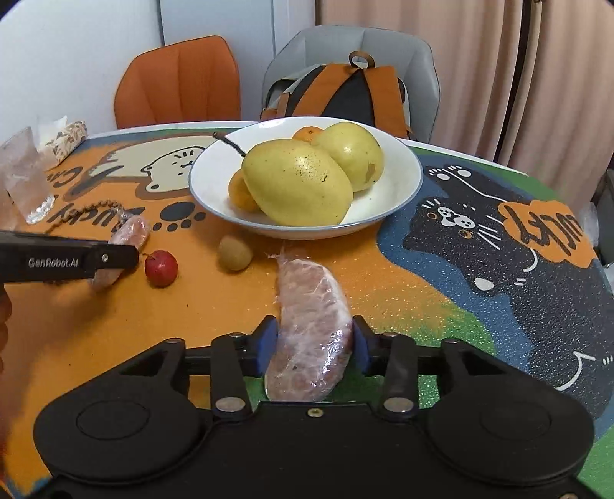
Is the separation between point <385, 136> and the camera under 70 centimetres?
Yes.
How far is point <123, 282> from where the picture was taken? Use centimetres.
Roughly 19.6 centimetres.
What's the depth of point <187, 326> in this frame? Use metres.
Roughly 0.172 metres.
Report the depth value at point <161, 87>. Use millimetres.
Roughly 811 millimetres.
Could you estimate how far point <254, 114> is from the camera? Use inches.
Roughly 39.2 inches.
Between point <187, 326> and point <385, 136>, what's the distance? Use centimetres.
Roughly 26.3 centimetres.
